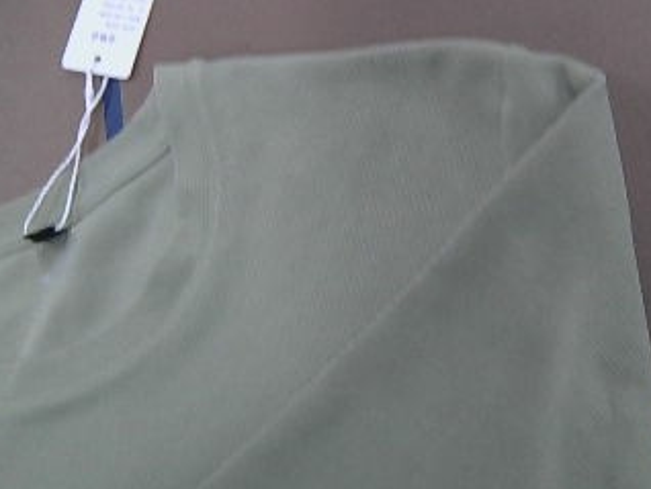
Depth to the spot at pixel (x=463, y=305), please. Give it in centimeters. roughly 34.6 centimeters
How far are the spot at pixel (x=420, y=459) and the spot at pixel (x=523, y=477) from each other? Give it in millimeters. roughly 39 millimeters
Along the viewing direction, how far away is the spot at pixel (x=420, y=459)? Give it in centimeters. roughly 34.4 centimeters
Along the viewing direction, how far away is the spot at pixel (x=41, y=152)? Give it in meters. roughly 0.459 meters
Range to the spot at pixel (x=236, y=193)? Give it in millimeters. roughly 404 millimeters
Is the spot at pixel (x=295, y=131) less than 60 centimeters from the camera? yep
